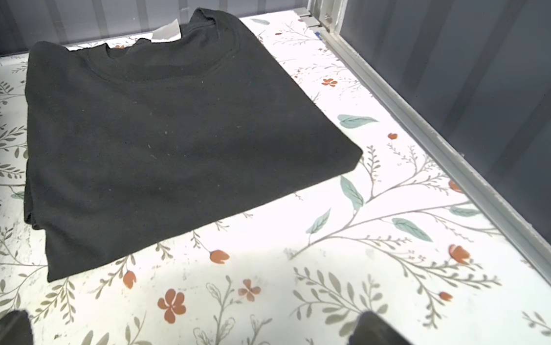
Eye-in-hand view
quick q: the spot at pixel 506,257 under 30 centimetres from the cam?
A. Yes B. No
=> A.
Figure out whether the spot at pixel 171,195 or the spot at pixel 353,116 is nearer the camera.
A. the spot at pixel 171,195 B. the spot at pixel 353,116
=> A.
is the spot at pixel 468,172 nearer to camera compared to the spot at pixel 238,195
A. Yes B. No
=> B.
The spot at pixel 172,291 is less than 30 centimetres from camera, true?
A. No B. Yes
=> B.
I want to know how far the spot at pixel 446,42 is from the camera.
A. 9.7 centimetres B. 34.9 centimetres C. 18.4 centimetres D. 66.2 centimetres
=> B.
